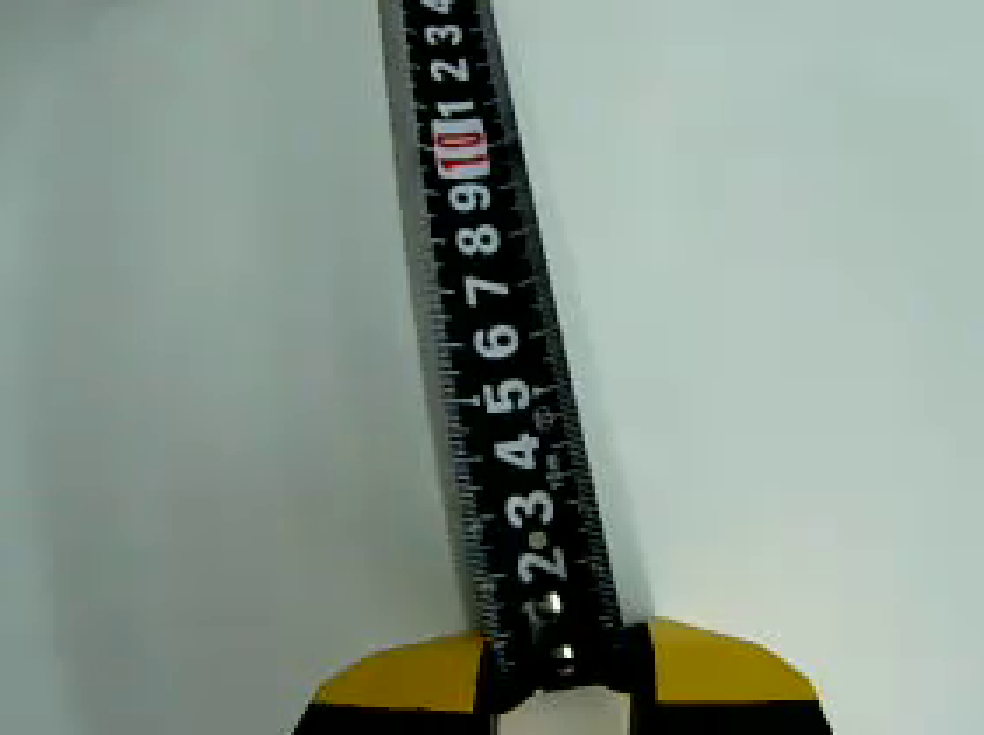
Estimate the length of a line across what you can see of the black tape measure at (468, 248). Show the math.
Actual span ≈ 2.3 cm
Edge pixels: (413, 260), (537, 235)
Apparent span = sqrt((537 - 413)^2 + (260 - 235)^2) = 126 px
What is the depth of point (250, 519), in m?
0.133
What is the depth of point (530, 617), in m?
0.107
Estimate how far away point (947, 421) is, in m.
0.137
